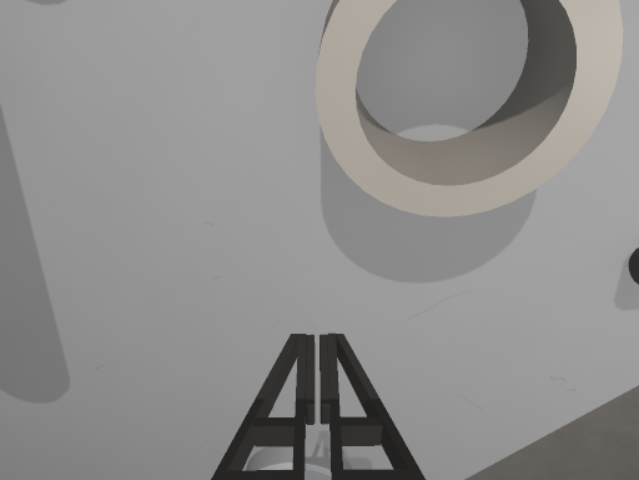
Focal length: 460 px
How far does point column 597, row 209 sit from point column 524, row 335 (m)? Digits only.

0.093

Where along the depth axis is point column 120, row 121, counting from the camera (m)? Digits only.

0.223

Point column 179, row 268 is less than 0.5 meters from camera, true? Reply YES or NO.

YES

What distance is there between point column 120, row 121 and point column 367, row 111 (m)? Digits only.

0.120

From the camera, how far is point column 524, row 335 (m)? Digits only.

0.290

